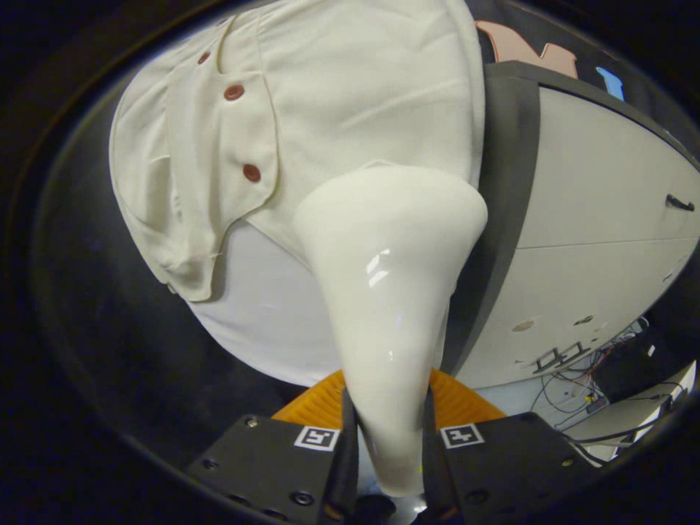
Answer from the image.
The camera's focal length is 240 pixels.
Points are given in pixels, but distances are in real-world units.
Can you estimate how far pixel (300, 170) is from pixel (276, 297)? 15.5 centimeters
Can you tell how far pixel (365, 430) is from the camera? 8.7 centimeters
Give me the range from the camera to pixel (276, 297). 24.7 centimeters
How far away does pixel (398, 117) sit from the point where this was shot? 12.3 centimeters
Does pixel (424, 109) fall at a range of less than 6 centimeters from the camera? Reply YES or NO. NO
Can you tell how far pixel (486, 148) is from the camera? 12.2 centimeters
